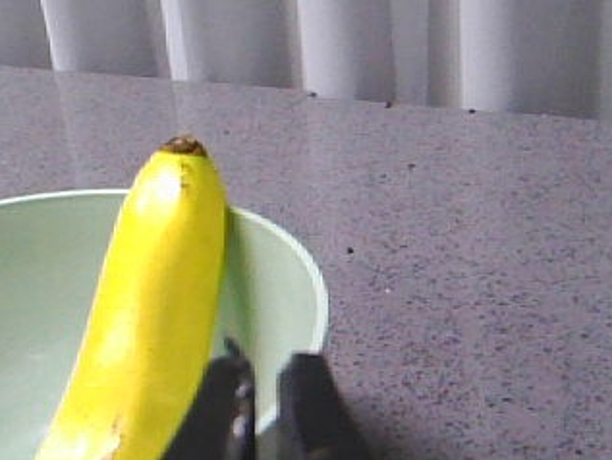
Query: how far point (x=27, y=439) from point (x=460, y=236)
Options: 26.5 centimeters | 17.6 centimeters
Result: 26.5 centimeters
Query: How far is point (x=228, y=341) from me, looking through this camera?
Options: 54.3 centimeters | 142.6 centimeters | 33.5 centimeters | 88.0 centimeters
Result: 33.5 centimeters
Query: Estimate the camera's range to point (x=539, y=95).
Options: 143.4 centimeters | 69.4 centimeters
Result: 69.4 centimeters
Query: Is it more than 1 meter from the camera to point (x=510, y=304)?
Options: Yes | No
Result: No
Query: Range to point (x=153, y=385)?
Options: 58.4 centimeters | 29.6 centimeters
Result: 29.6 centimeters
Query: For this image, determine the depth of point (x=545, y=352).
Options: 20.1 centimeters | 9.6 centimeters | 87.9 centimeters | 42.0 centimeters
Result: 42.0 centimeters
